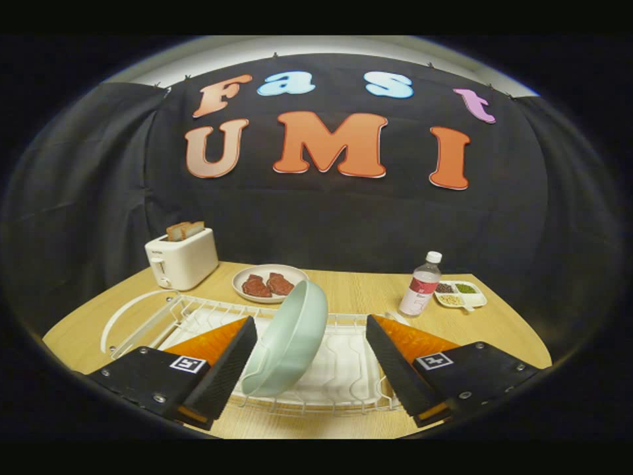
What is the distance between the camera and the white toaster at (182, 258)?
Around 44.5 cm.
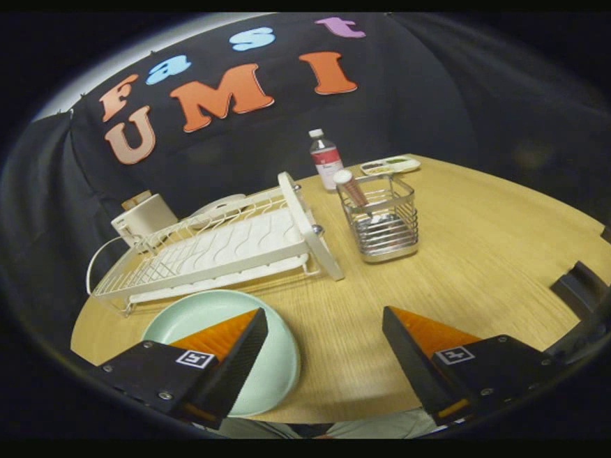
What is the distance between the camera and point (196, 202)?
Around 85.0 cm.
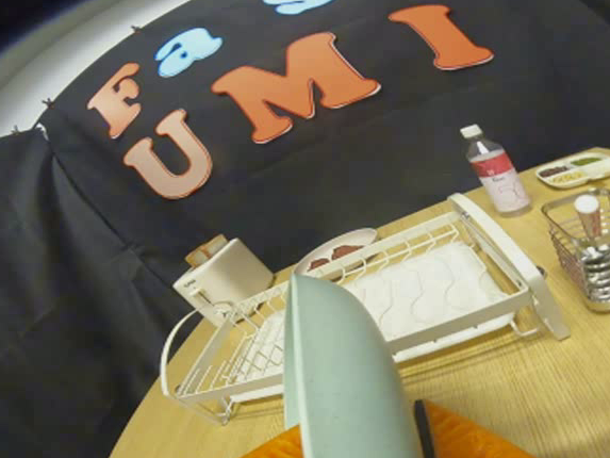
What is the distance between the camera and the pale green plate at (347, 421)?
Around 7.6 cm.
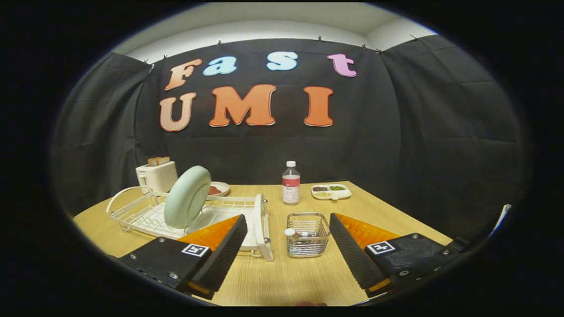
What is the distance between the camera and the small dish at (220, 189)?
Around 67.5 cm.
